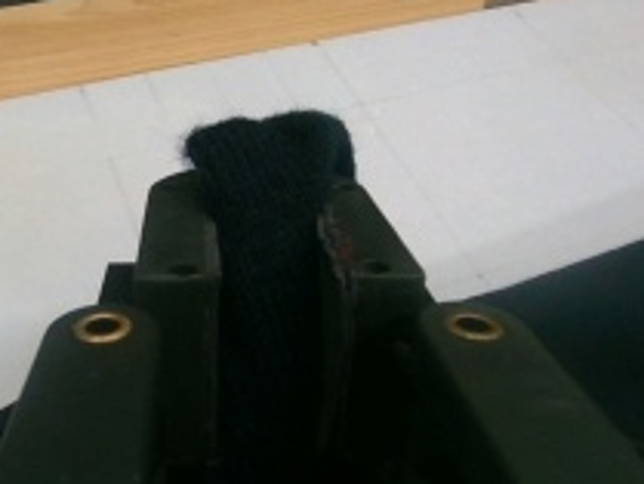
Q: In this picture, how far from the camera is point (35, 245), in m? Reply in plain English.
A: The distance between the camera and point (35, 245) comes out to 0.242 m.
Q: In this picture, how far from the camera is point (257, 245), in m? Reply in plain English.
A: The distance between the camera and point (257, 245) comes out to 0.100 m.
Q: In this picture, how far from the camera is point (358, 430), in m? Reply in plain English.
A: The distance between the camera and point (358, 430) comes out to 0.090 m.
Q: In this picture, how far from the camera is point (186, 1), in m? Reply in plain English.
A: The distance between the camera and point (186, 1) comes out to 0.384 m.
